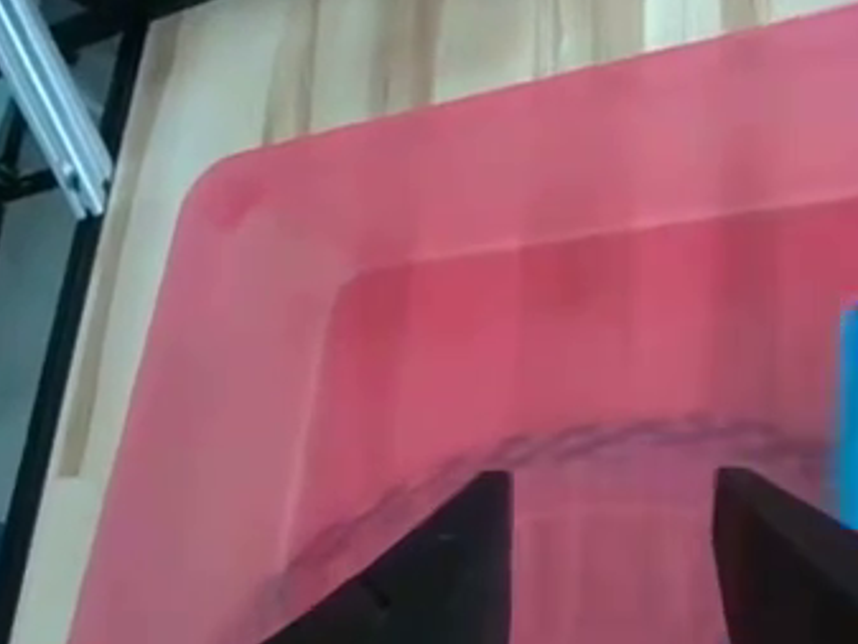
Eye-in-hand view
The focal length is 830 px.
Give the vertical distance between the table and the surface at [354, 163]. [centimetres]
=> 5.2 centimetres
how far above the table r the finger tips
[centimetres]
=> 12.5 centimetres
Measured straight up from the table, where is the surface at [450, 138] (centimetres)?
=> 5.3 centimetres
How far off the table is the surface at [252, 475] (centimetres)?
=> 2.3 centimetres
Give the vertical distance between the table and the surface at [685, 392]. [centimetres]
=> 0.0 centimetres
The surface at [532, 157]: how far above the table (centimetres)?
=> 3.9 centimetres
